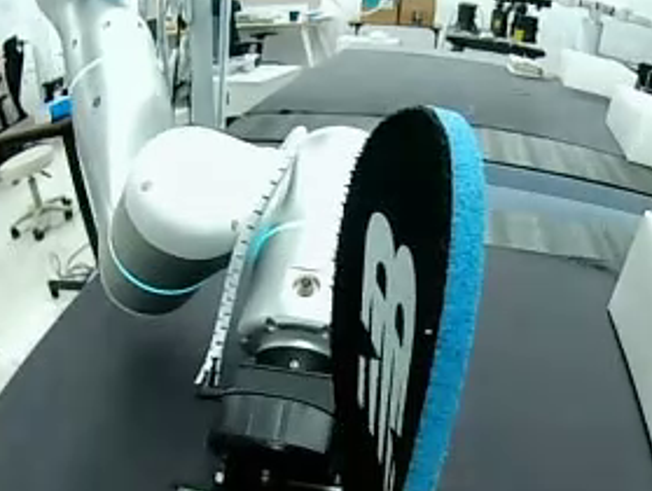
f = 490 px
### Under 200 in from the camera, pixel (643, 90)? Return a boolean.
true

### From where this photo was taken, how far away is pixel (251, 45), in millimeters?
about 3885 mm

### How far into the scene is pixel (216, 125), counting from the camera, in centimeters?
about 199.3 cm

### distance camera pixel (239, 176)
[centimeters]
about 33.8 cm

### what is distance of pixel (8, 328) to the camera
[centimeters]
about 182.8 cm

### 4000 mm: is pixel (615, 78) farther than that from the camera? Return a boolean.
false

